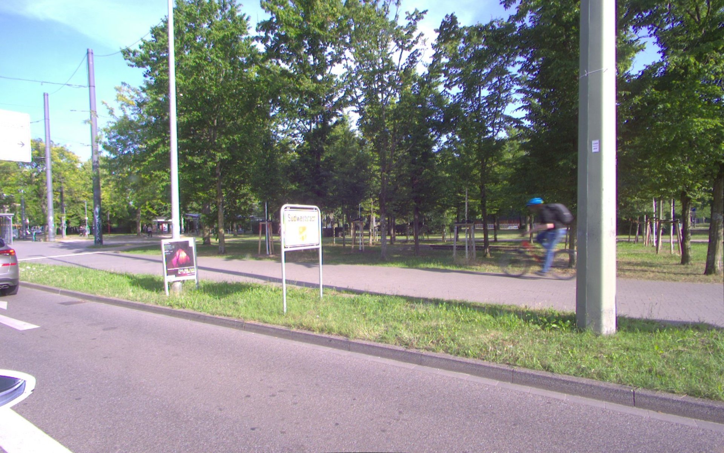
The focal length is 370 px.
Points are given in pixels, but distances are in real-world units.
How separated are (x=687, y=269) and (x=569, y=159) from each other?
15.1 ft

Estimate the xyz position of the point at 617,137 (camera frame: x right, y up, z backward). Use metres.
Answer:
(3.13, 1.13, -4.55)

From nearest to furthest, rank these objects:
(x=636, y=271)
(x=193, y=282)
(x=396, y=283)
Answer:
(x=396, y=283) → (x=193, y=282) → (x=636, y=271)

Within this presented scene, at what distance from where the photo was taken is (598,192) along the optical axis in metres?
4.57

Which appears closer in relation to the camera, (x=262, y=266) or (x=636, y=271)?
(x=636, y=271)

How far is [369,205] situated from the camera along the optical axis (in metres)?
23.4

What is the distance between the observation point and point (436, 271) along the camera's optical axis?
33.0 feet

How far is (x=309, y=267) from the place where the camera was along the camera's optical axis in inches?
450

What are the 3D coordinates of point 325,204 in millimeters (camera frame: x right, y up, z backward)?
(-1507, 1116, -15061)

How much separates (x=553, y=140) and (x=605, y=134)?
5473 mm

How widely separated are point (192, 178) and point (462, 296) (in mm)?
15139

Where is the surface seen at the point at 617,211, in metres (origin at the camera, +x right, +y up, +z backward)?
(3.13, 0.26, -4.55)

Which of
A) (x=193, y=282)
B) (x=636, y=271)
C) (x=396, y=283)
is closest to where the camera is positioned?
(x=396, y=283)

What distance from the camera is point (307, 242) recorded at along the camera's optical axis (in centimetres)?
653

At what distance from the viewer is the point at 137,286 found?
9.12 meters

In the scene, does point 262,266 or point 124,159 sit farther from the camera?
point 124,159

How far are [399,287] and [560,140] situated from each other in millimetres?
5794

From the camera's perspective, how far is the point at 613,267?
4.54 m

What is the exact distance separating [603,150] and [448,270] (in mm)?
5995

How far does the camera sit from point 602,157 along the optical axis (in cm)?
455

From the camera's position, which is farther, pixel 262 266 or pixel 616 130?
pixel 262 266

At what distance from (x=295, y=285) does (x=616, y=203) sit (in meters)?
6.28

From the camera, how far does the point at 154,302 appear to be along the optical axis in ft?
24.7
